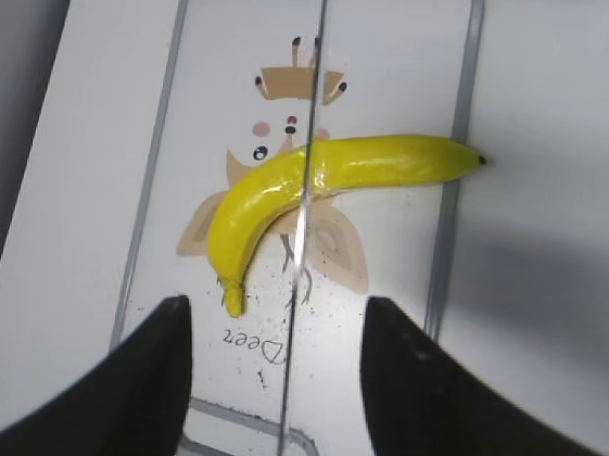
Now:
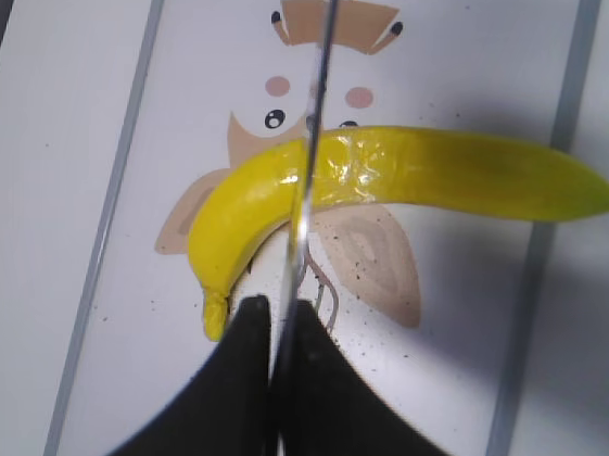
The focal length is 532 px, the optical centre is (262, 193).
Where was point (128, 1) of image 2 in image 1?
[146, 71]
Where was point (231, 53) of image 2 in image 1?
[226, 107]
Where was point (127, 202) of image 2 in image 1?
[153, 220]
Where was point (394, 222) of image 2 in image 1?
[347, 221]
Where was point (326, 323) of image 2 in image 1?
[304, 296]
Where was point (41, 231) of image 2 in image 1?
[85, 247]
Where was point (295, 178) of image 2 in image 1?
[277, 193]
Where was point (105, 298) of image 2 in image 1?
[139, 293]
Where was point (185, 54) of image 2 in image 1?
[191, 109]
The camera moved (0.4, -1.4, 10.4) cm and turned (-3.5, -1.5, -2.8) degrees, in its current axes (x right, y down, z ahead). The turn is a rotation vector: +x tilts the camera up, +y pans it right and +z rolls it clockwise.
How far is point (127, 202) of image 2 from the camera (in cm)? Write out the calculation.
Same point in image 1: (153, 220)
Lens distortion: small
With the camera's turn undone = (153, 220) rotated by (3.5, 1.5, 2.8) degrees = (167, 182)
Shift in x = 167 − 127 = 40 px
Pixels from centre = 167 − 262 = -95 px
Depth = (focal length × move right − pixels from centre × move ahead) / shift = (532 × 0.4 − (-95) × 10.4) / 40 = (212.8 − (-988)) / 40 = 1200.8 / 40 = 30.0 cm
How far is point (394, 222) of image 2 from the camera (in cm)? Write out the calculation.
Same point in image 1: (347, 221)
Lens distortion: small
With the camera's turn undone = (347, 221) rotated by (3.5, 1.5, 2.8) degrees = (361, 193)
Shift in x = 361 − 394 = -33 px
Pixels from centre = 361 − 262 = 99 px
Depth = (focal length × move right − pixels from centre × move ahead) / shift = (532 × 0.4 − 99 × 10.4) / (-33) = (212.8 − 1029.6) / (-33) = -816.8 / (-33) = 24.8 cm
